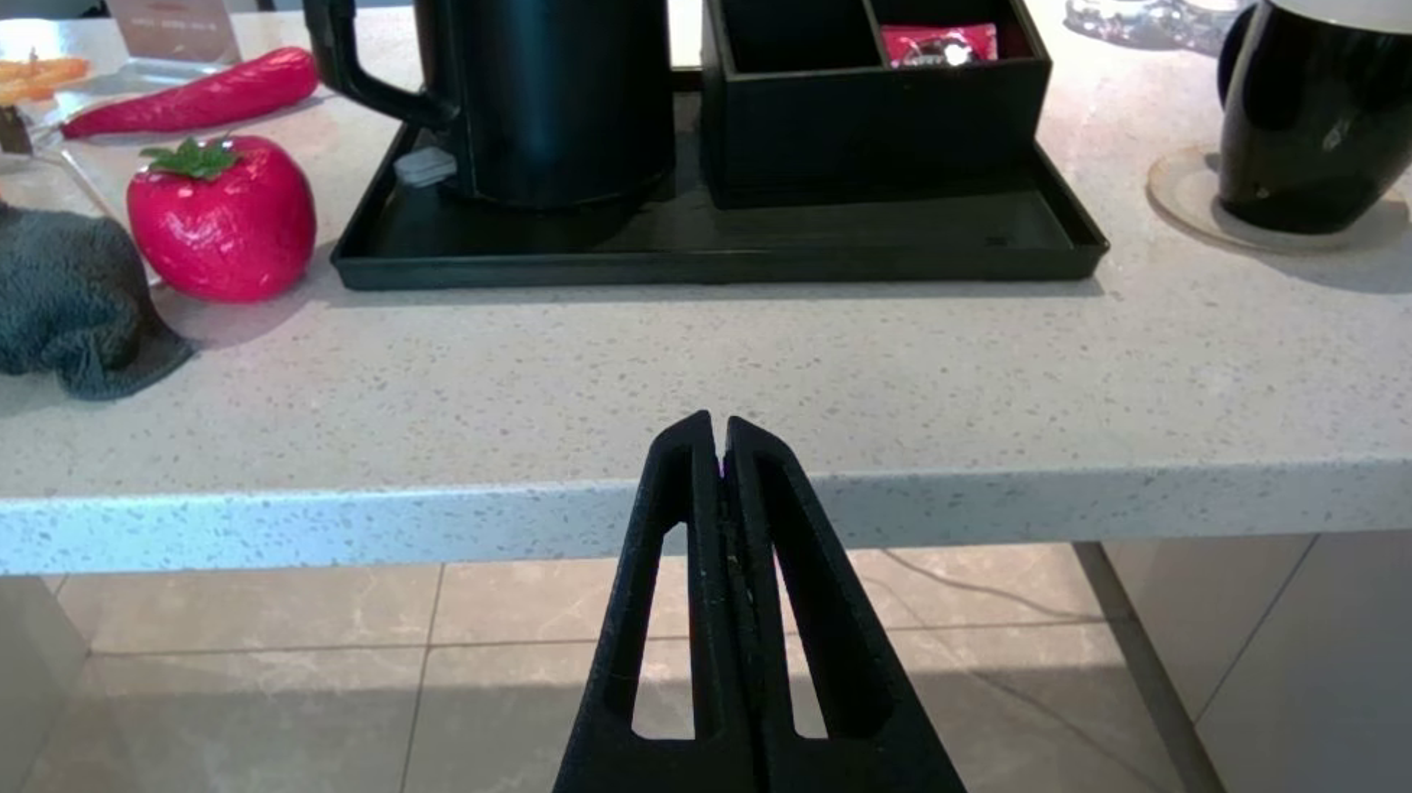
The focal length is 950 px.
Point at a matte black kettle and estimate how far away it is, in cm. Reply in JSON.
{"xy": [544, 109], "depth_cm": 47.4}
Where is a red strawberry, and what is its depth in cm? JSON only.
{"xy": [223, 207], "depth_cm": 39.9}
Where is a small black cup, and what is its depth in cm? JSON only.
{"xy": [1353, 51], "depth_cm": 39.7}
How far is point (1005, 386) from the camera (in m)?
0.383
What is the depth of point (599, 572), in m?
1.561
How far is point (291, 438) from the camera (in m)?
0.369
